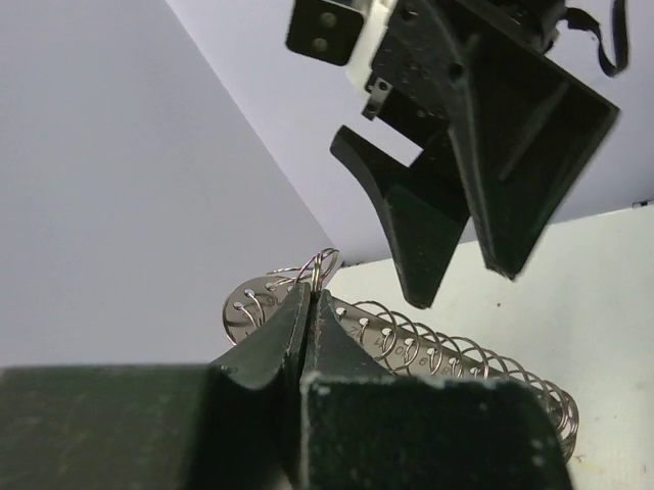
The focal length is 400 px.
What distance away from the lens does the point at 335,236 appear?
3.483 feet

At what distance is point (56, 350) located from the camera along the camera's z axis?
603 mm

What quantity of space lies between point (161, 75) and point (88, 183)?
0.935 feet

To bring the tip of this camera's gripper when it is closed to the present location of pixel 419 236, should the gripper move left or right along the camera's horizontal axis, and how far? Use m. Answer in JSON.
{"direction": "right", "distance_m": 0.058}

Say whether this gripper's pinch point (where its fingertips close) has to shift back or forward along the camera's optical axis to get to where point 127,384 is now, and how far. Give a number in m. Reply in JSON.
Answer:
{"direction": "back", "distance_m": 0.117}

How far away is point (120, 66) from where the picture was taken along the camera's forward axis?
74.6 cm

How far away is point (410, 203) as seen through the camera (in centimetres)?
23.0

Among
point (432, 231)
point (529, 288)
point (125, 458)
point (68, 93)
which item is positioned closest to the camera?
point (125, 458)

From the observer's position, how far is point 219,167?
2.856 ft

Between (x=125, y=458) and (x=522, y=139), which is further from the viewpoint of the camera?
(x=522, y=139)

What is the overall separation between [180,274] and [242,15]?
52.7 centimetres

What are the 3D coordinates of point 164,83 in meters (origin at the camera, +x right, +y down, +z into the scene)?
(-0.326, -0.338, 0.809)

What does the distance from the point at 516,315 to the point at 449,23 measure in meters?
0.506

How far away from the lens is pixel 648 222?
1.881 feet

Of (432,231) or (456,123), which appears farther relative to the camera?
(432,231)

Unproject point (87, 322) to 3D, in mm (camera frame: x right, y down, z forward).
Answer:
(-382, 117, 640)

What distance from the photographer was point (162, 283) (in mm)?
739

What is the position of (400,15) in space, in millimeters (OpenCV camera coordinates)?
(31, -97, 164)

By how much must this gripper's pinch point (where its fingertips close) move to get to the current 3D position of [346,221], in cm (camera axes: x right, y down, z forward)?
(6.0, -8.9, 86.1)

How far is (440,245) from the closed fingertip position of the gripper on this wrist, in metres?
0.102

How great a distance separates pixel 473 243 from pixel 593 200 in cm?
21.3

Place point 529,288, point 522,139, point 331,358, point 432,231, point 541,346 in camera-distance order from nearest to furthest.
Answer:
1. point 331,358
2. point 522,139
3. point 432,231
4. point 541,346
5. point 529,288

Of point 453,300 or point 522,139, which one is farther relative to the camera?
point 453,300

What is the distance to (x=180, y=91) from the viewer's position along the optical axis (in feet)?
2.735

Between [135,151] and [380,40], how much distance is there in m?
0.671

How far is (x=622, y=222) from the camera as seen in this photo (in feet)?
1.977

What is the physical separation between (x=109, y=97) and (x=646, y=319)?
88.1cm
